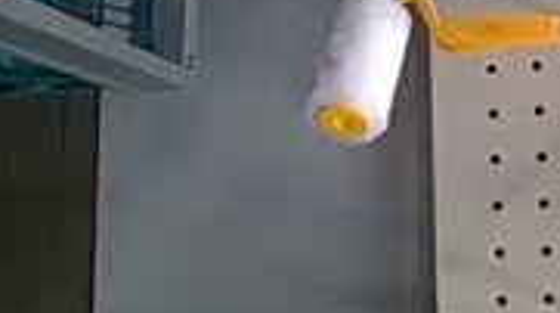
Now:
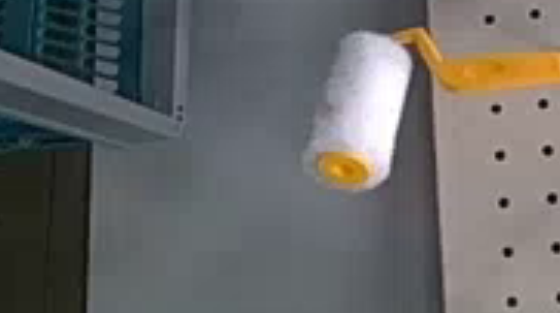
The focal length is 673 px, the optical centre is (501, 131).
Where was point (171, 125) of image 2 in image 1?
[181, 75]
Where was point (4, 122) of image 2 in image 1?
[22, 66]
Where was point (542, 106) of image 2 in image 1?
[536, 68]
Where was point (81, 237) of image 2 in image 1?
[91, 178]
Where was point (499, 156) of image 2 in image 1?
[492, 115]
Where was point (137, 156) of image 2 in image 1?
[145, 103]
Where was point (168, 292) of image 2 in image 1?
[173, 234]
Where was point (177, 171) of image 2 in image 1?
[183, 119]
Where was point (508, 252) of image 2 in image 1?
[498, 206]
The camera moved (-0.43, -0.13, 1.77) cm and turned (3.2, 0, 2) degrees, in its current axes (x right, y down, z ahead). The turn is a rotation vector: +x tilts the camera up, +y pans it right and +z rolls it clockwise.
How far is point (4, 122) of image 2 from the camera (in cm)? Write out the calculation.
In image 1: (22, 66)
Lens distortion: too large to triangulate
Depth by eye: about 28.8 cm
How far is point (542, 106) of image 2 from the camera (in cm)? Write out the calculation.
In image 1: (536, 68)
Lens distortion: small
Without the rotation = (536, 68) rotated by (-3.2, 0, -2) degrees = (534, 105)
Parallax in x = 534 - 542 = -8 px, too small to triangulate
Depth by eye: about 41.4 cm
